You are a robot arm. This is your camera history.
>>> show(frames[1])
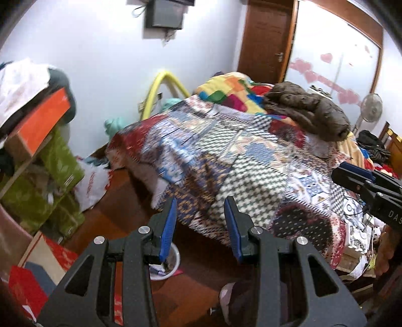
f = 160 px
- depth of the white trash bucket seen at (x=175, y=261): 501 millimetres
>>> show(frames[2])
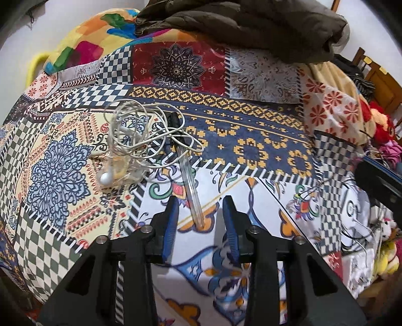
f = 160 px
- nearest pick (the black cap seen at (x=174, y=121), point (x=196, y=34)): the black cap seen at (x=174, y=121)
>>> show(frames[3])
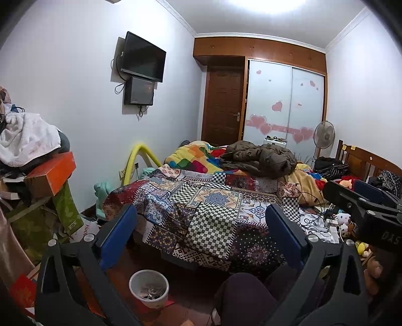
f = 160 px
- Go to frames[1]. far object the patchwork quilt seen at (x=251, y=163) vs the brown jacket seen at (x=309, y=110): the brown jacket
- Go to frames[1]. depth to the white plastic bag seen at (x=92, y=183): 754 millimetres
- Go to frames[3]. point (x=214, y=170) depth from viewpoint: 1173 millimetres
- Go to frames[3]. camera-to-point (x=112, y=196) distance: 705 millimetres
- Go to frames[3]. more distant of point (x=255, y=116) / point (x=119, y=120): point (x=255, y=116)
